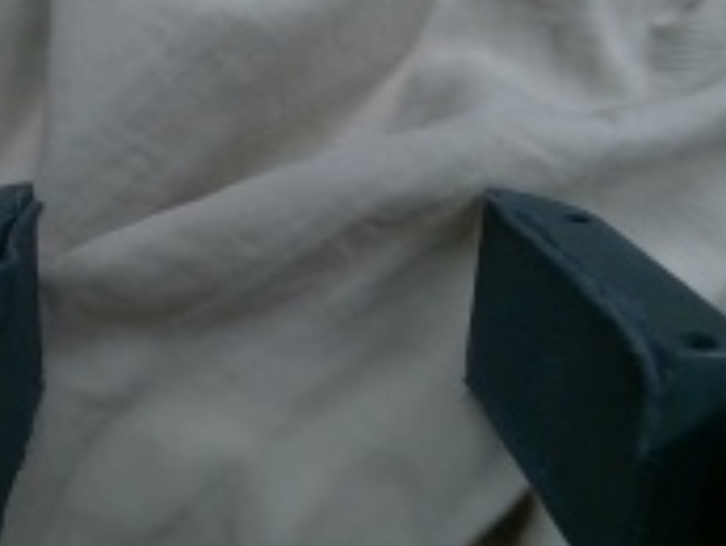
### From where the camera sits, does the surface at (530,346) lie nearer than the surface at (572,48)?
yep

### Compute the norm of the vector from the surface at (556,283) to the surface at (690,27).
approx. 87 millimeters

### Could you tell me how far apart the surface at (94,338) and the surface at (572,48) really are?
approx. 90 millimeters

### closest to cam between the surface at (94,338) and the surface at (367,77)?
the surface at (94,338)

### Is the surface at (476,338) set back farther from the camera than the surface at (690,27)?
nope

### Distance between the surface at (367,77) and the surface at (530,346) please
approx. 60 millimeters

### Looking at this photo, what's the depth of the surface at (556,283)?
approx. 90 millimeters

